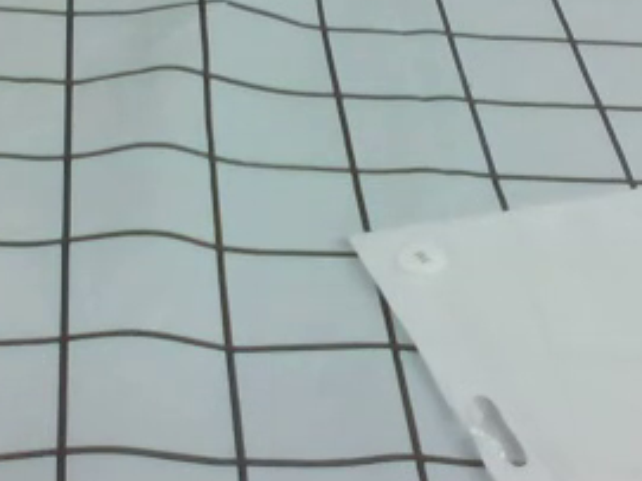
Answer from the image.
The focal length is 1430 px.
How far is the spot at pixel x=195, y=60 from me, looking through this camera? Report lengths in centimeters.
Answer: Approx. 51.7 cm.
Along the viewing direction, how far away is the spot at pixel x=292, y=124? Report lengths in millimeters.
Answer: Approx. 501 mm.
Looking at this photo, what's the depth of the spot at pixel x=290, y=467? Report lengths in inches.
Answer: Approx. 15.5 in.
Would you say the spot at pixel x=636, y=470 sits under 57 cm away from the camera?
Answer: Yep.
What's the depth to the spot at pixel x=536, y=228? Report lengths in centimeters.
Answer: Approx. 48.6 cm.
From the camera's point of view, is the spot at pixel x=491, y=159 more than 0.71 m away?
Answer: Nope.
